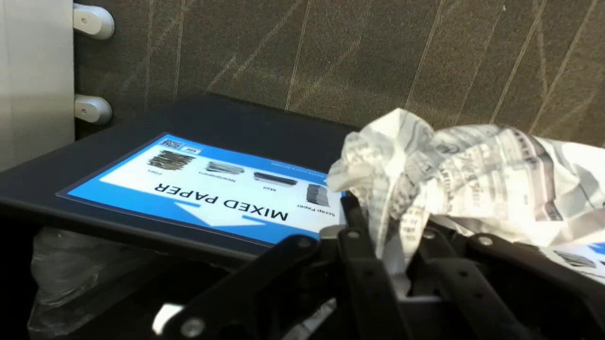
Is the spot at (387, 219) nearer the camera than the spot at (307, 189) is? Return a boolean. True
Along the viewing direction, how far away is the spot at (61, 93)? 35.5 inches.
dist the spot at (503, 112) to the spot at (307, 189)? 27.5 inches.
